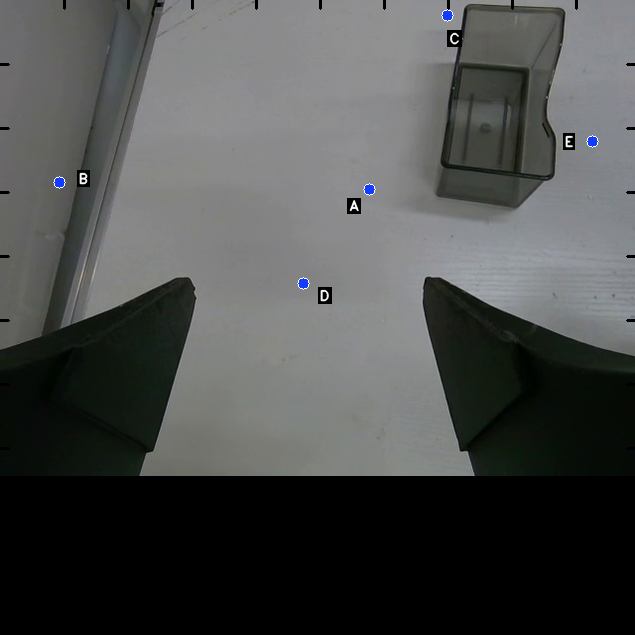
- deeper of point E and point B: point B
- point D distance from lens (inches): 13.5
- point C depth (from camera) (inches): 16.2
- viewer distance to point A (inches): 14.3
